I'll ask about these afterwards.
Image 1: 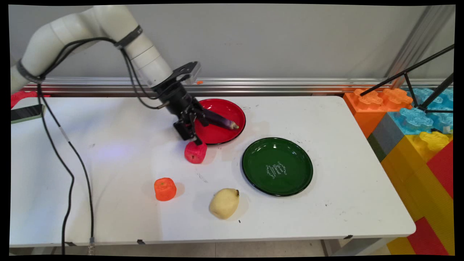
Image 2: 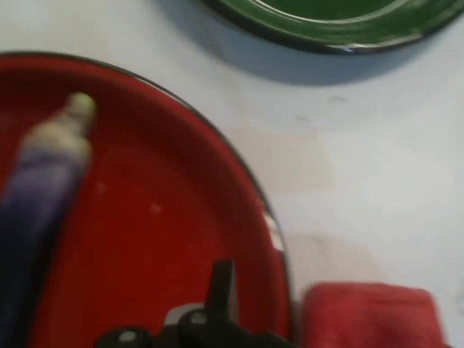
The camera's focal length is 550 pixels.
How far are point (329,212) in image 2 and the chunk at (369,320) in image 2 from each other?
approximately 0.084m
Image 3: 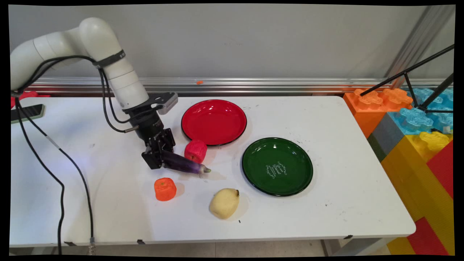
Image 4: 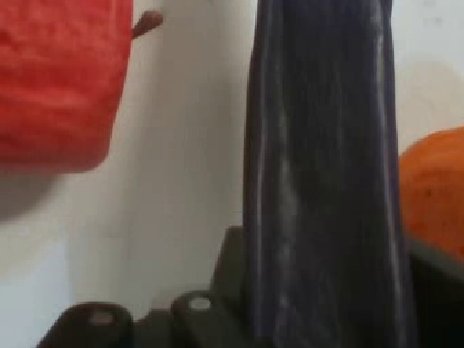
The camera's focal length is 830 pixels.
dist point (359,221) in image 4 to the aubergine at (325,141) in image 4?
approximately 0.016m
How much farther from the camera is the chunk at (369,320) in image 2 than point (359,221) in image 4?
0.075m
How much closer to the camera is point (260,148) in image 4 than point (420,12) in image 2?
0.168m
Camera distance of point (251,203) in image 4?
approximately 0.152m
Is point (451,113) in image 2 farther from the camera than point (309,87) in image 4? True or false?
true
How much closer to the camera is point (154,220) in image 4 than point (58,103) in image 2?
0.053m
